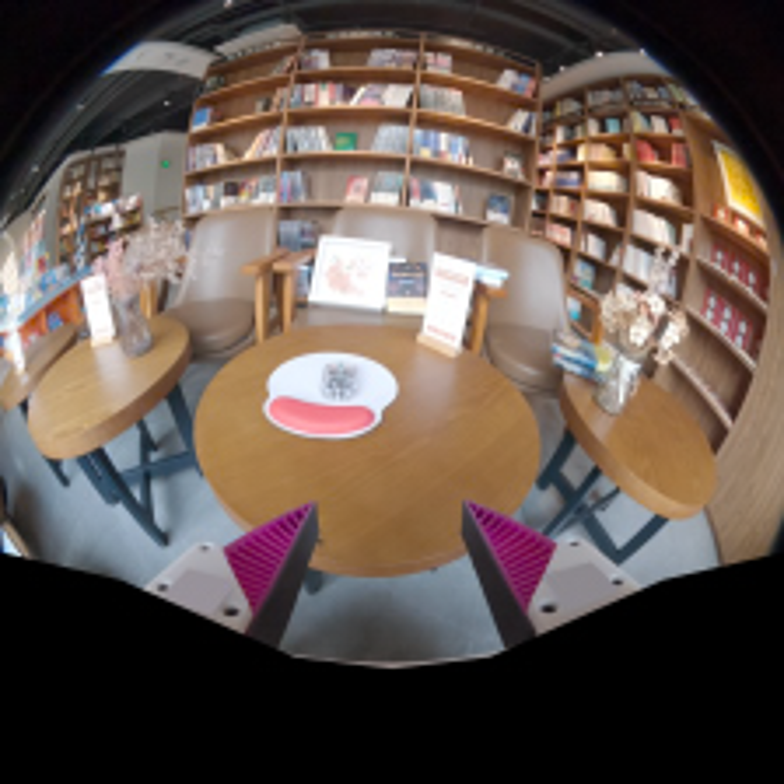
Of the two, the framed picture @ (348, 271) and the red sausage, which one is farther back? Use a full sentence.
Measured from the camera, the farther of the framed picture @ (348, 271) and the red sausage is the framed picture.
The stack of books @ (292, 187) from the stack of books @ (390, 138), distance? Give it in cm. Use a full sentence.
As the crow flies, the stack of books @ (292, 187) to the stack of books @ (390, 138) is 76.7 cm.
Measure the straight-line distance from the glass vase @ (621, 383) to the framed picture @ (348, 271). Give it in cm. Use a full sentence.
As the crow flies, the glass vase @ (621, 383) to the framed picture @ (348, 271) is 103.5 cm.
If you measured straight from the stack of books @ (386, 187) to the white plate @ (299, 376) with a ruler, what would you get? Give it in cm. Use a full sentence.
Going straight from the stack of books @ (386, 187) to the white plate @ (299, 376) covers 180.8 cm.
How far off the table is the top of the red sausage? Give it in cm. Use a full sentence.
The top of the red sausage is 1.8 cm above the table.
